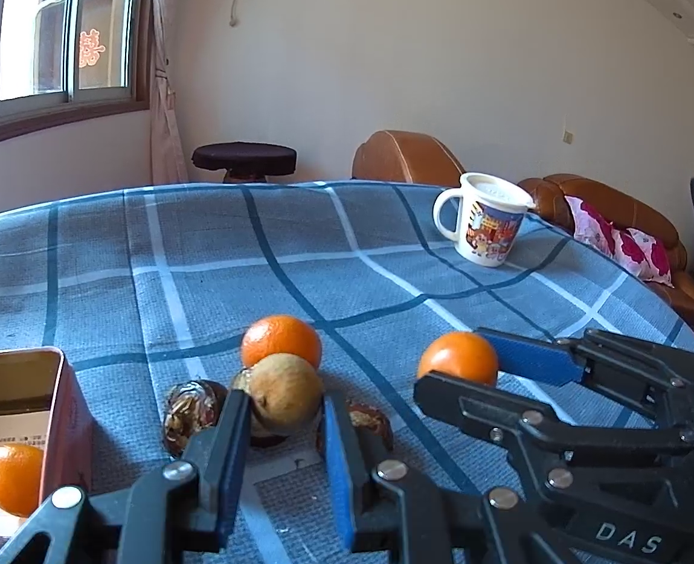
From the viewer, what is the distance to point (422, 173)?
1323 millimetres

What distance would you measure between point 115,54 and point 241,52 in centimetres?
82.9

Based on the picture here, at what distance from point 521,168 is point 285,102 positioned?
177.8 cm

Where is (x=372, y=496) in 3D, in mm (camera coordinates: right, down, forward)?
(8, 48, 74)

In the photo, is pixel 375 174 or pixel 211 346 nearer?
pixel 211 346

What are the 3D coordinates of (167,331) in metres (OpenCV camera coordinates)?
(-0.127, 0.034, 0.239)

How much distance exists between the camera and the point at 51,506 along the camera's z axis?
48mm

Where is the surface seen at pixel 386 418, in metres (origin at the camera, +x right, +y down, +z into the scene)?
(0.022, 0.071, 0.187)

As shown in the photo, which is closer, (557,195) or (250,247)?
(250,247)

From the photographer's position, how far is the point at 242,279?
0.318 m

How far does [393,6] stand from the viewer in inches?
76.52

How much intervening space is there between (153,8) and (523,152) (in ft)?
8.788

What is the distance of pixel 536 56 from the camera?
2090 mm

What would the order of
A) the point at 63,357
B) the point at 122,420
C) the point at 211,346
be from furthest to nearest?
the point at 211,346
the point at 122,420
the point at 63,357

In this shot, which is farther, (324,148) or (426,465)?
(324,148)

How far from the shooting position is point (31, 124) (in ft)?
3.018

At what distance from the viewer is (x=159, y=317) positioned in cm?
24.9

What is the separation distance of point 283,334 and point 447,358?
96 millimetres

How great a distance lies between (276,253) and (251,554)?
28.2 centimetres

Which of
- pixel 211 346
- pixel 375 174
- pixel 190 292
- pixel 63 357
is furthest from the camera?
pixel 375 174

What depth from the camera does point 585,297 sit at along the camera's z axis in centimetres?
38.9

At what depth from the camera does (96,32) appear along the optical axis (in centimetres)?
129.7

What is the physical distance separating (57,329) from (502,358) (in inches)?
11.42
